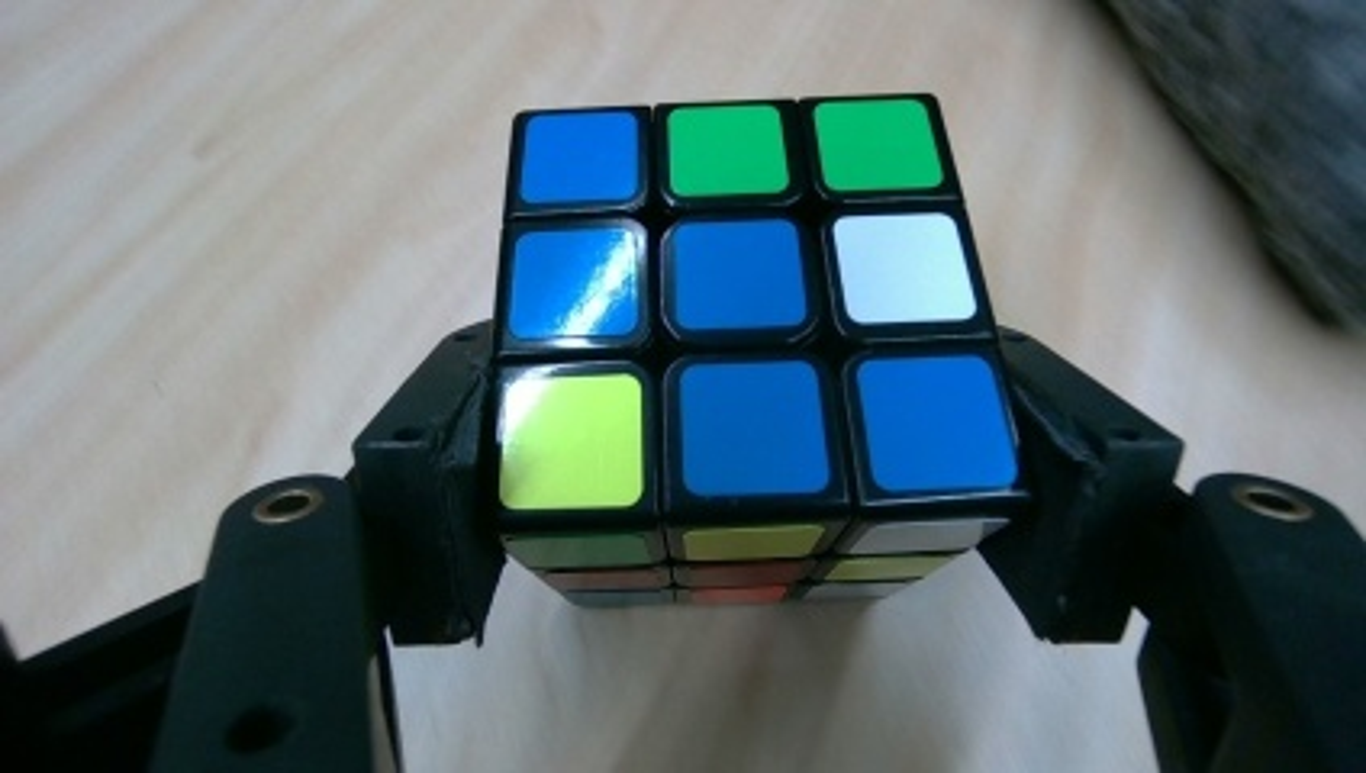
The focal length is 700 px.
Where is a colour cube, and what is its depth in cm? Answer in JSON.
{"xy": [752, 429], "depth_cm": 7.5}
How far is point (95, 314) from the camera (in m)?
0.15
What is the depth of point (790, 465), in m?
0.07
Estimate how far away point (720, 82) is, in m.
0.17
